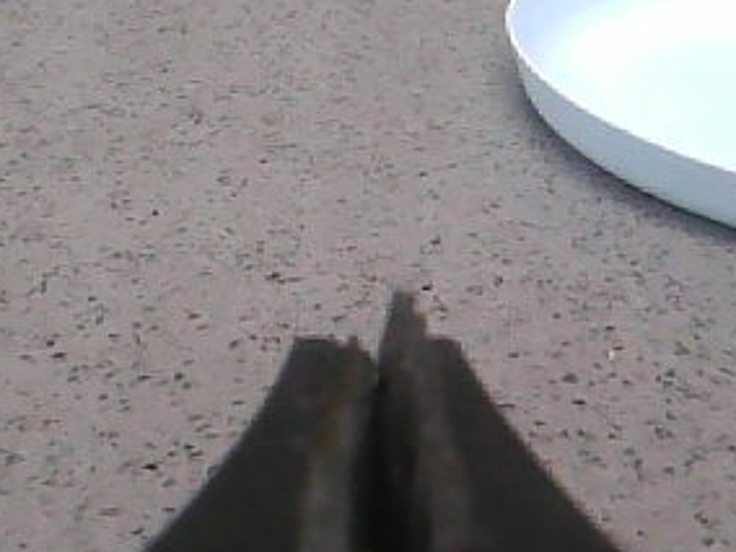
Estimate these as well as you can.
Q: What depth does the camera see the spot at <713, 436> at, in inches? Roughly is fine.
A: approximately 10 inches
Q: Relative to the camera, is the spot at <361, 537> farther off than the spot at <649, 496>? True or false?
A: false
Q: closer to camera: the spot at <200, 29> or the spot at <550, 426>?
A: the spot at <550, 426>
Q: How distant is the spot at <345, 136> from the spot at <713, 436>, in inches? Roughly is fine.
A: approximately 5 inches
